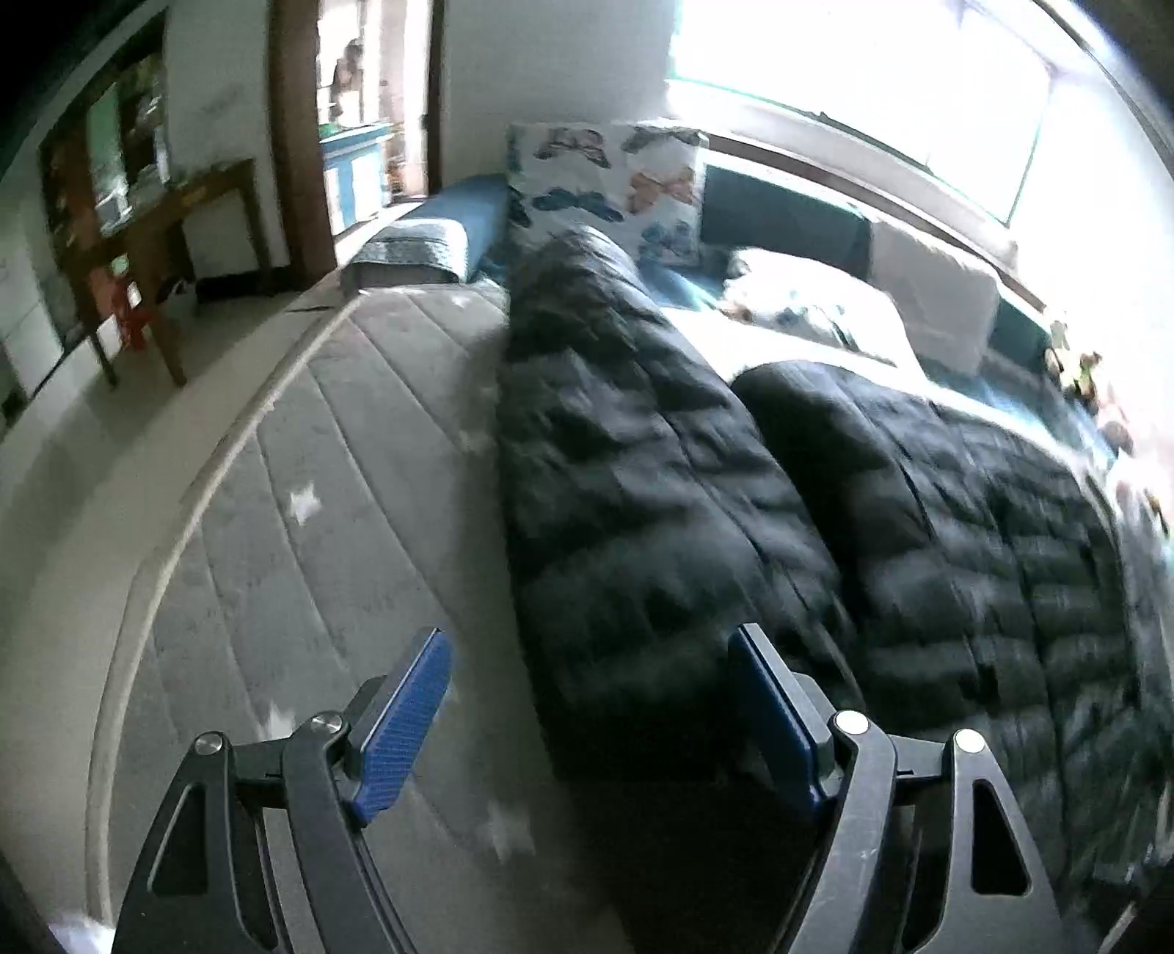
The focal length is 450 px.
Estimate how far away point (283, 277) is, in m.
1.591
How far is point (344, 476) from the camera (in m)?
0.224
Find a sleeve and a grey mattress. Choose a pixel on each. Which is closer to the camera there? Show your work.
Sleeve: pixel (624, 439), depth ≈ 18.4 cm
Grey mattress: pixel (293, 514), depth ≈ 20.5 cm
Compare the depths: 18.4 < 20.5
Closer to the camera: sleeve
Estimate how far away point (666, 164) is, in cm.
103.6
